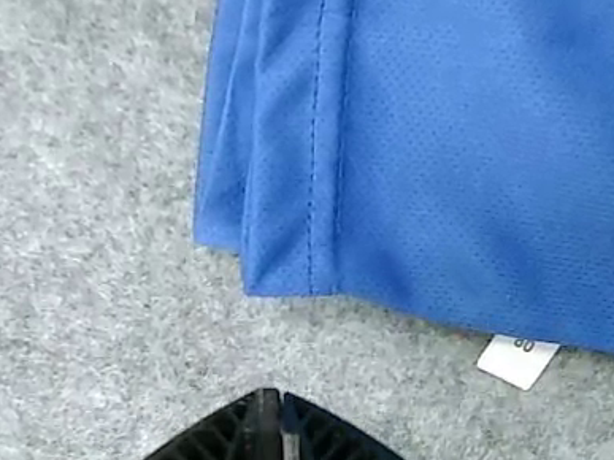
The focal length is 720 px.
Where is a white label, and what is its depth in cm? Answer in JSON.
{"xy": [518, 360], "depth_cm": 15.9}
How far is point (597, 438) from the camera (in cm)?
16.3
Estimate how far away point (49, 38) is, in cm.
14.8
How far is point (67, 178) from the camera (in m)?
0.16
